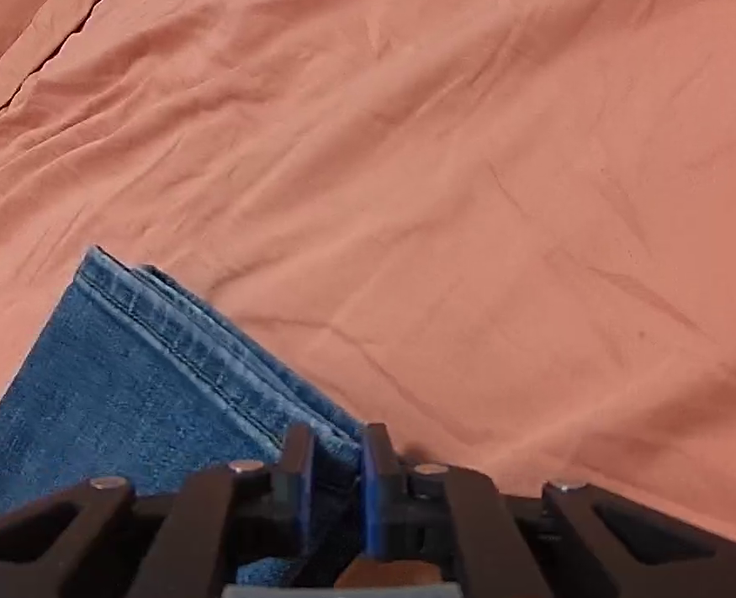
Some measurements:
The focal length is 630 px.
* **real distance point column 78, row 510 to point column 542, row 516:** 2.7 inches.
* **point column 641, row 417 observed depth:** 5.0 inches.
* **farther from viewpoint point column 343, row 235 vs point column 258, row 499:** Point column 343, row 235.
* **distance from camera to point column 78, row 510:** 3.1 inches.
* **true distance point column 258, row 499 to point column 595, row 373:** 3.3 inches.
